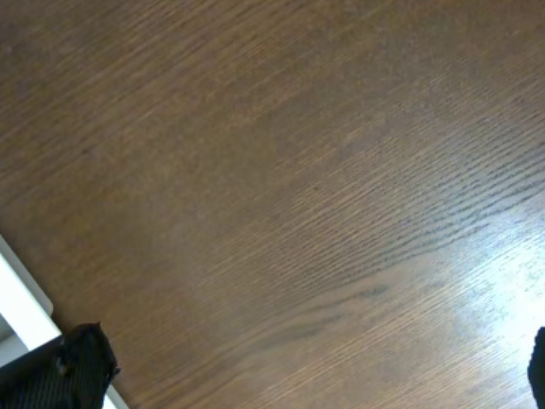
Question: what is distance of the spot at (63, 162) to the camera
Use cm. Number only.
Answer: 26.6

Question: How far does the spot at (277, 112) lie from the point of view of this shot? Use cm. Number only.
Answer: 25.5

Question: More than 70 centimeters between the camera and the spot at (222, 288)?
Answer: No.

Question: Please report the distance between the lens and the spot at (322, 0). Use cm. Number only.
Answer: 23.9

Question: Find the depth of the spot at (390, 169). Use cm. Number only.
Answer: 26.1

